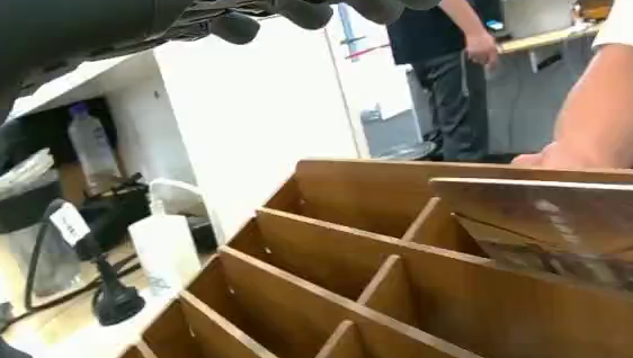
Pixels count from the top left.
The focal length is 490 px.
<question>What is the depth value of the surface at column 276, row 236? Don't use digits.</question>
<answer>twenty-one centimetres</answer>
<question>Where along the depth axis is the surface at column 347, row 282, counting from the camera? Don't use digits.</question>
<answer>eighteen centimetres</answer>
<question>how far the surface at column 466, row 189 from the surface at column 29, row 236
Don't use digits.</question>
<answer>sixty centimetres</answer>
<question>If I'm looking through this camera, how far away is the surface at column 344, row 276? Don't use digits.</question>
<answer>eighteen centimetres</answer>
